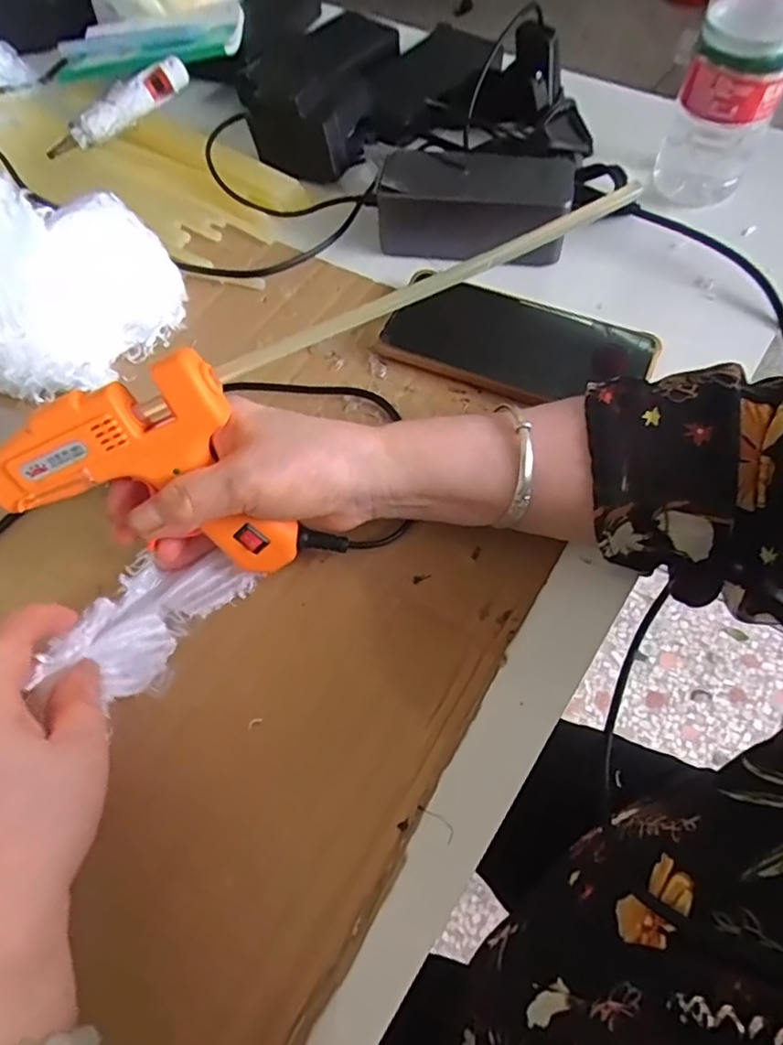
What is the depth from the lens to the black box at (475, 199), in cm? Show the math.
Edge pixels: (376, 198), (571, 206)
Actual span across the view ~ 13.6 cm
Span in the image = sqrt((571 - 376)**2 + (206 - 198)**2) = 195 px
Focal length ~ 590 px
Depth = focal length * actual span / span in the image = 590 * 13.6 / 195 = 41.1 cm
